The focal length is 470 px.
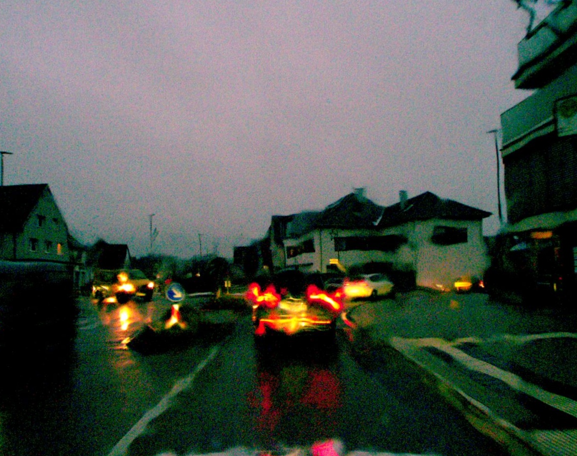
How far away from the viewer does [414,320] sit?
45.0 feet

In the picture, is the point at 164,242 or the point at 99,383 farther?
the point at 164,242

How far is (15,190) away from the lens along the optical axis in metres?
26.2

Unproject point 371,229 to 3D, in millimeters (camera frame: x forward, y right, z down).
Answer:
(56702, 9861, 243)

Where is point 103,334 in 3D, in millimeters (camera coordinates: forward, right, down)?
(11680, -4664, 2656)

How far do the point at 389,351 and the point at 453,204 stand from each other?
4497 centimetres

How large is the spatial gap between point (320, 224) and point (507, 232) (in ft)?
116

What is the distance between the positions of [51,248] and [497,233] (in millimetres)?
49261

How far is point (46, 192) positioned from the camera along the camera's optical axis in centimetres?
5481

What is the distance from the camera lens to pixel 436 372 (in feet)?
20.7

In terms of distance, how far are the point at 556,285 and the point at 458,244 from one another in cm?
3275

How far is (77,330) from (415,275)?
140 feet

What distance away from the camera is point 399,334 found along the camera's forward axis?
10162mm

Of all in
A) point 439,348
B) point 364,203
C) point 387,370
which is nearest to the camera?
point 387,370

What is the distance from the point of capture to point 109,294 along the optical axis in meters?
27.8

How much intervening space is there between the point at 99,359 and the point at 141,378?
1976 mm

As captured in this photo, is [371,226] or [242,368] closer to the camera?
[242,368]

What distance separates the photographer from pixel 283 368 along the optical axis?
926 centimetres

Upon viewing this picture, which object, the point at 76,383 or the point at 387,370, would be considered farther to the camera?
the point at 387,370

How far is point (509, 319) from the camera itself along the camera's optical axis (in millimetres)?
12515

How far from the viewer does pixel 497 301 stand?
20.6 metres

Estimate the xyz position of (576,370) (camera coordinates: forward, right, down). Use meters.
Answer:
(6.01, 3.72, 1.82)

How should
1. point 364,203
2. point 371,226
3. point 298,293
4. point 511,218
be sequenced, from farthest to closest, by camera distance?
point 364,203, point 371,226, point 511,218, point 298,293
